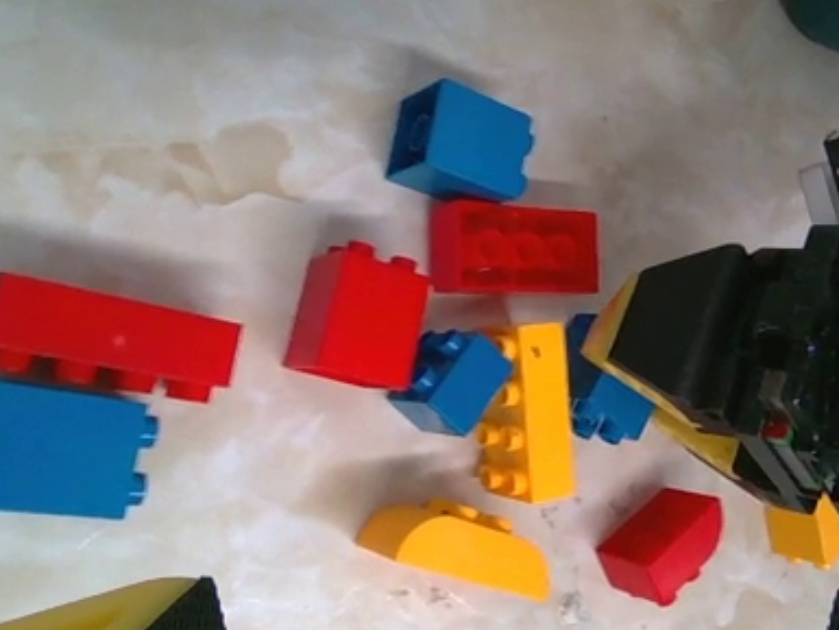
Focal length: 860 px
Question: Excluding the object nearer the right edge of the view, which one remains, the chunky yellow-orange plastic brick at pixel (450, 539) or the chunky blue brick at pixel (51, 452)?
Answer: the chunky blue brick

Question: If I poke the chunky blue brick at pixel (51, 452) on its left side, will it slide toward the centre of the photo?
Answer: yes

